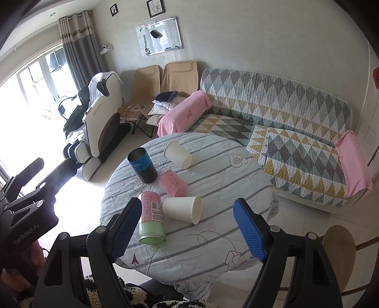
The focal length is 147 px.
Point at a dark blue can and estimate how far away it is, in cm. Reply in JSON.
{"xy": [142, 168], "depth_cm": 42.5}
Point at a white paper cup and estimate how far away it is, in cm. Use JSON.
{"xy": [183, 209], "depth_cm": 33.3}
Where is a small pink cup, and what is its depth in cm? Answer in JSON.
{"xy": [172, 183], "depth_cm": 39.3}
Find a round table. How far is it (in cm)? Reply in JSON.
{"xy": [213, 248], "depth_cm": 30.3}
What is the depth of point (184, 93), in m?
1.564
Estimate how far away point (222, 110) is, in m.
1.337
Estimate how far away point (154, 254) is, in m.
0.310
